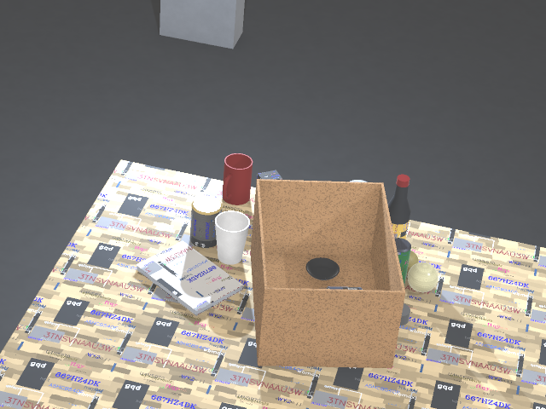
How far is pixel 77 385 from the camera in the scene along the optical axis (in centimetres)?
287.7

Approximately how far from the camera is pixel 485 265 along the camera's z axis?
3.318 metres

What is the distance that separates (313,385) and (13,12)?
10.437 feet

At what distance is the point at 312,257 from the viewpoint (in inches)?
129.35

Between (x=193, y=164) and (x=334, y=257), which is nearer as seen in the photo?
(x=334, y=257)

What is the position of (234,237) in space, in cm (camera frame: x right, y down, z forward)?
(-9.2, 7.7, 318.2)

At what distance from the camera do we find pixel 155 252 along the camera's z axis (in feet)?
10.697

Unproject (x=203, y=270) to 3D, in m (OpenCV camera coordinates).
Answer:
(-0.165, 0.157, 3.197)

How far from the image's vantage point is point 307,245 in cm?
327.9

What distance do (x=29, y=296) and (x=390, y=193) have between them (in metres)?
1.354

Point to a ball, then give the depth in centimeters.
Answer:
(422, 277), 316.8 centimeters

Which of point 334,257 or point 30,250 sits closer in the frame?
point 334,257

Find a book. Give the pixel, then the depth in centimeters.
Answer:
[189, 278], 317.0 centimeters

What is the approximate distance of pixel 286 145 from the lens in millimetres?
4987

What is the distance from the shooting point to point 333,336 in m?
2.928

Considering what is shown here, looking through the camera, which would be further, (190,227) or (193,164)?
(193,164)

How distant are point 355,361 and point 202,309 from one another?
1.240ft

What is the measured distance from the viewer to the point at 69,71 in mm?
5292

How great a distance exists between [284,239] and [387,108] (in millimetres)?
2077
